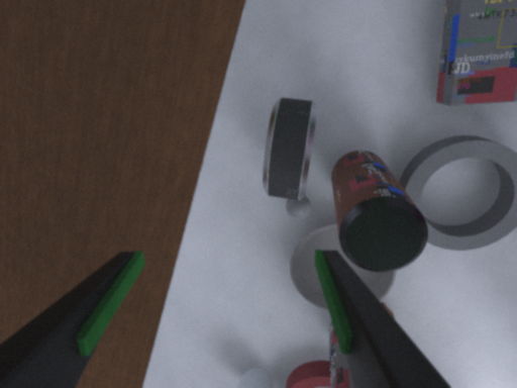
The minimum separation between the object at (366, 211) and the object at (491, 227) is 13 mm.
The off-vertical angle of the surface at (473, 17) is 90°.
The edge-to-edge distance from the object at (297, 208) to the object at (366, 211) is 26 mm.
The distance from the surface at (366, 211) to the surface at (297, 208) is 126 mm.
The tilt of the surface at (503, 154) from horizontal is 0°.
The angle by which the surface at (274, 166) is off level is 6°.
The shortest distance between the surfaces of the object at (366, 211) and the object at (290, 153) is 24 mm.
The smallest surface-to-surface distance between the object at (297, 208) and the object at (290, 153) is 15 mm.
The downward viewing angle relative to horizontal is 67°.
